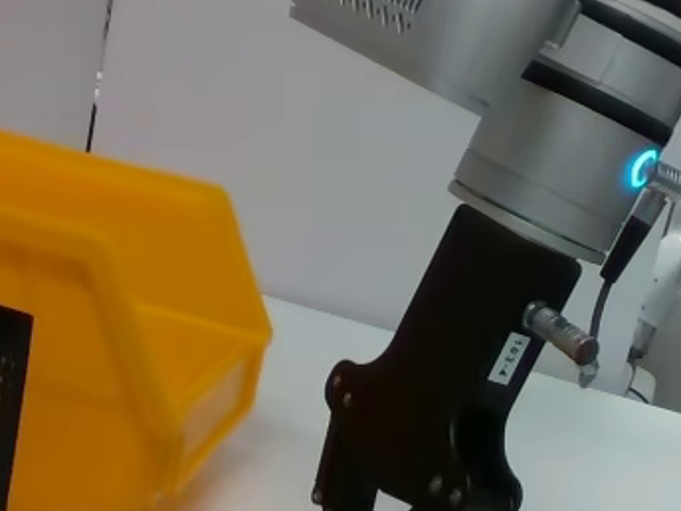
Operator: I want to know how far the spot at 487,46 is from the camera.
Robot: I'd say 11.8 inches.
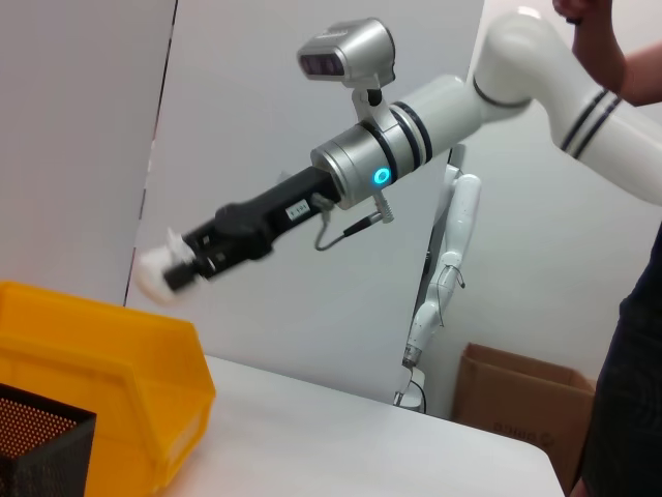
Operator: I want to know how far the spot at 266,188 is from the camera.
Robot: I'd say 33.4 inches.
